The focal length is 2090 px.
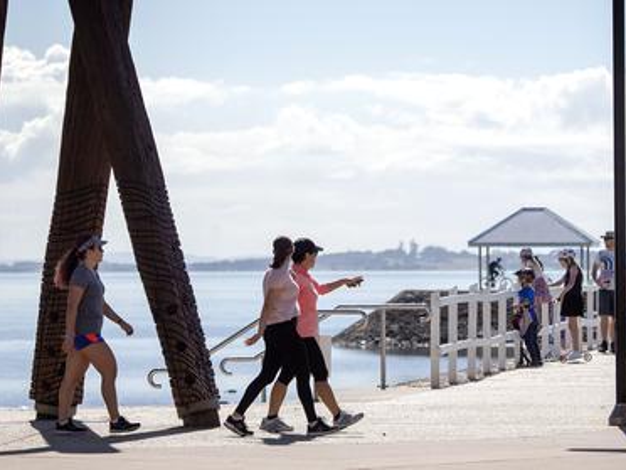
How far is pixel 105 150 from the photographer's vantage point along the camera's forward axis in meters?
18.4

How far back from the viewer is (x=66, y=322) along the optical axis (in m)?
17.1

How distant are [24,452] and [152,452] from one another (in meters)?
0.95

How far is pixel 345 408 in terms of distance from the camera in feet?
65.5

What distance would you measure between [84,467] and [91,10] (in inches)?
192

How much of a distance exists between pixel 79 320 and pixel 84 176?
7.36 feet

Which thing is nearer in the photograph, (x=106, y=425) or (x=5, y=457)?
(x=5, y=457)

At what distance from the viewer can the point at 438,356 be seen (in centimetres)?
2460

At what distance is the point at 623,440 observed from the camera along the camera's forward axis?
52.0 feet

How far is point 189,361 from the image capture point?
17383mm

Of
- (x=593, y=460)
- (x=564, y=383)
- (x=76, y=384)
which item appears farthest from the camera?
(x=564, y=383)

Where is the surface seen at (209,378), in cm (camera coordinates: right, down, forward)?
(-87, 121, 1765)

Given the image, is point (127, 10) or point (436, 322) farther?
point (436, 322)

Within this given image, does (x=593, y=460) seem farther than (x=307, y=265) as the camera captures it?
No

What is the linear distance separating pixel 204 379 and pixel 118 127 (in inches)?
87.6

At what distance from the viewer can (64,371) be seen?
18060 millimetres

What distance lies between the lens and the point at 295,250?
17.2 meters

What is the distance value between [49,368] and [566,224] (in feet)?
119

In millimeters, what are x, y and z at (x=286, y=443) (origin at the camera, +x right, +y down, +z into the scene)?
(-200, 1600, 16007)

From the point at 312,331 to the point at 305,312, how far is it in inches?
6.5

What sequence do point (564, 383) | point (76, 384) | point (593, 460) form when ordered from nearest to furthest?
point (593, 460), point (76, 384), point (564, 383)

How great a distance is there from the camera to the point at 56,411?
18579 mm

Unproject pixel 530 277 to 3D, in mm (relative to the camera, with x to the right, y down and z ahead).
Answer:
(3123, 603, 29851)
